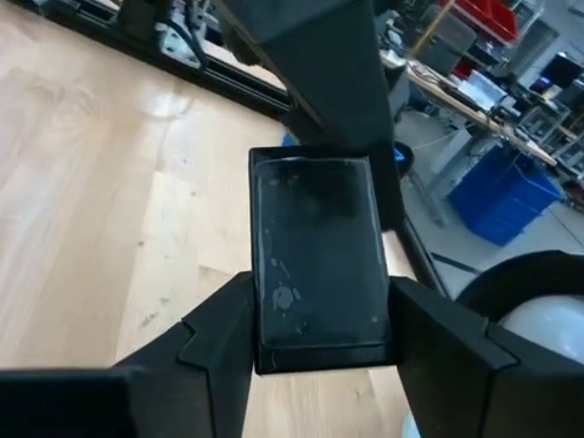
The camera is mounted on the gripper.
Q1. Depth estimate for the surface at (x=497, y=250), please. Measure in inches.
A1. 124.5 inches

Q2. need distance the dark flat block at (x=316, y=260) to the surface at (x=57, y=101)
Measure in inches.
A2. 13.9 inches

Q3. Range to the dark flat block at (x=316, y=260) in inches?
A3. 3.8 inches

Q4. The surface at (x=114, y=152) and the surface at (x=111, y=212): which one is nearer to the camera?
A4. the surface at (x=111, y=212)

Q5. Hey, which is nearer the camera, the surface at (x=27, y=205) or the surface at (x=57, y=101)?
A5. the surface at (x=27, y=205)

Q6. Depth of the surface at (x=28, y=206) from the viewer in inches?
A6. 10.1 inches

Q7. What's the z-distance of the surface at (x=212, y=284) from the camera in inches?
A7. 11.4 inches

